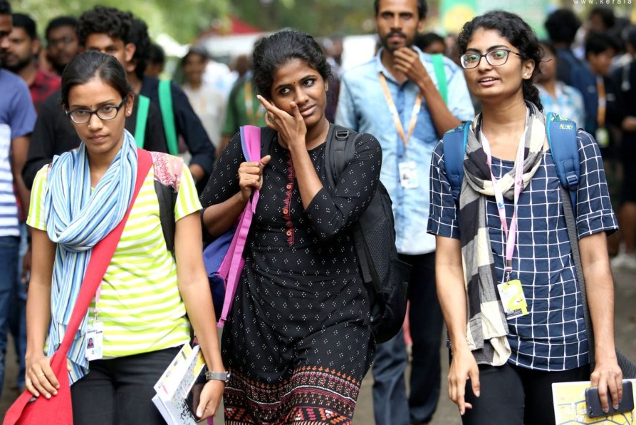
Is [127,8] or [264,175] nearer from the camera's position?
[264,175]

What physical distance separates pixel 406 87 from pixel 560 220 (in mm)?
3766

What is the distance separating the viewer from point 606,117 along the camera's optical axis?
20312 millimetres

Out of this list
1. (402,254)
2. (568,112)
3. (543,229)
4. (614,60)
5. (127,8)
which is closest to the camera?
(543,229)

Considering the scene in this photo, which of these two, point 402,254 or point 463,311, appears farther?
point 402,254

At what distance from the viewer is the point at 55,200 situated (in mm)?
7405

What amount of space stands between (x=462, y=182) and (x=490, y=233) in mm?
290

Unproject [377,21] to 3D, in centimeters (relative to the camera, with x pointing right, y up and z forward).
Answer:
(35, 112, 1136)

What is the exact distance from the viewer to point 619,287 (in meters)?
20.2

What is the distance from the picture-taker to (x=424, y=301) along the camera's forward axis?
35.5ft

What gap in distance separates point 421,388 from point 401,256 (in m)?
0.83

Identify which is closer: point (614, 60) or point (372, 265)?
point (372, 265)

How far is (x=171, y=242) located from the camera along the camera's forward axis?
759 cm

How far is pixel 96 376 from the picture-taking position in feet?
24.2

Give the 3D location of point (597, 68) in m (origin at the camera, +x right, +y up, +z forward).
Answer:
(3.04, 1.57, 20.98)

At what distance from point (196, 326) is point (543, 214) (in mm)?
1424

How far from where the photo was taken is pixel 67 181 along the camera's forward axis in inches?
296

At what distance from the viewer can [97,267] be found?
724 centimetres

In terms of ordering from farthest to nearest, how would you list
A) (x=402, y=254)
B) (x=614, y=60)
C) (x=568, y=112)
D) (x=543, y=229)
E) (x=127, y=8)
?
1. (x=127, y=8)
2. (x=614, y=60)
3. (x=568, y=112)
4. (x=402, y=254)
5. (x=543, y=229)

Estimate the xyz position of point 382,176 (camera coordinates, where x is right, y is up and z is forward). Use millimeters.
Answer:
(359, 199, 10687)

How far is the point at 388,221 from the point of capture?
779 cm

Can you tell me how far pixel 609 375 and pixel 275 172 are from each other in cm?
165

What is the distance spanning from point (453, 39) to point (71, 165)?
16.3 metres
